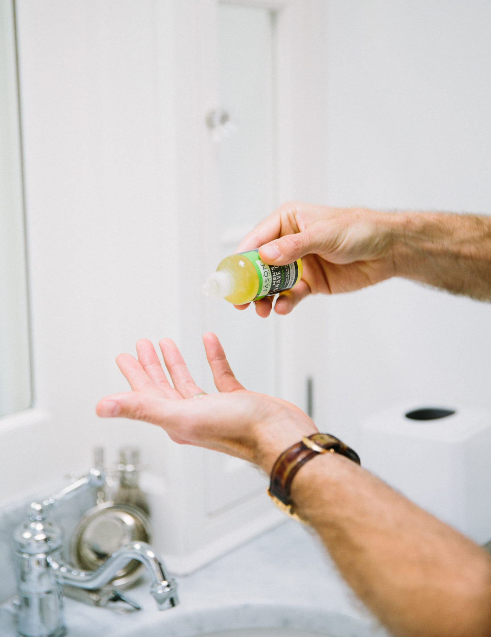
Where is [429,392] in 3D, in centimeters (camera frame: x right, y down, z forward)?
(39, 16, 136)

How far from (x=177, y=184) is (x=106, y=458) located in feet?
1.80

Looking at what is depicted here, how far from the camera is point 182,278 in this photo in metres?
1.12

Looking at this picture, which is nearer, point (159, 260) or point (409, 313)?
point (159, 260)

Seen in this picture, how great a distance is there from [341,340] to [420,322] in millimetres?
206

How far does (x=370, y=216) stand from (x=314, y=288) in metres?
0.16

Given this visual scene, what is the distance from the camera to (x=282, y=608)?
3.49 ft

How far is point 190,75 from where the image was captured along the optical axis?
42.8 inches

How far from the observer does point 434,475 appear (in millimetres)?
1152

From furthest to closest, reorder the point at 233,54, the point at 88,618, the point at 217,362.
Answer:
the point at 233,54, the point at 88,618, the point at 217,362

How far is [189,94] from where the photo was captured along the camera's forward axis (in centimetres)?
109

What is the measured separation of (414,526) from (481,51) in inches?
38.9

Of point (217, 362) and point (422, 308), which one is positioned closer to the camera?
point (217, 362)

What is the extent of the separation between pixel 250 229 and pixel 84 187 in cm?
34

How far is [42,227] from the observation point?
112 cm

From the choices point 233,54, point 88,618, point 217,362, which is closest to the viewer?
point 217,362

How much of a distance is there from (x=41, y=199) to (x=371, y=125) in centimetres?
70

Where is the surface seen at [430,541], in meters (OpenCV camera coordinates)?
(0.15, 0.18, 0.52)

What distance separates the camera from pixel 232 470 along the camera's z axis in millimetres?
1271

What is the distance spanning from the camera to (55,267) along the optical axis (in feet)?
3.76

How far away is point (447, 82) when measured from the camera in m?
1.24

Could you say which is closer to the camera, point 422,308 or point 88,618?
point 88,618

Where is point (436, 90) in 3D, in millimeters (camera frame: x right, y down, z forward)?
(376, -447, 1257)
